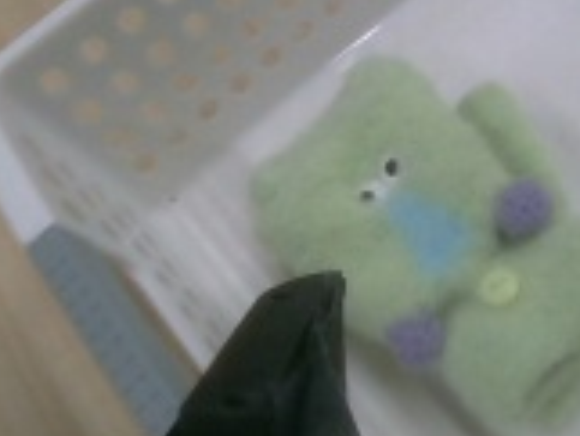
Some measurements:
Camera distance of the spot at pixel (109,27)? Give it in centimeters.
Depth: 26.5 cm.
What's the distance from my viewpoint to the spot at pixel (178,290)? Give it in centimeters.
The spot at pixel (178,290) sits about 26.3 cm away.
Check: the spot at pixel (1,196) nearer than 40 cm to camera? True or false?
True.
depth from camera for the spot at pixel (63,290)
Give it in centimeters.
About 21.0 cm from the camera.
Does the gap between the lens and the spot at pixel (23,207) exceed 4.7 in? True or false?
True.
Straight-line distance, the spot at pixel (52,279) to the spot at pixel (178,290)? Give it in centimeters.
5.6 cm
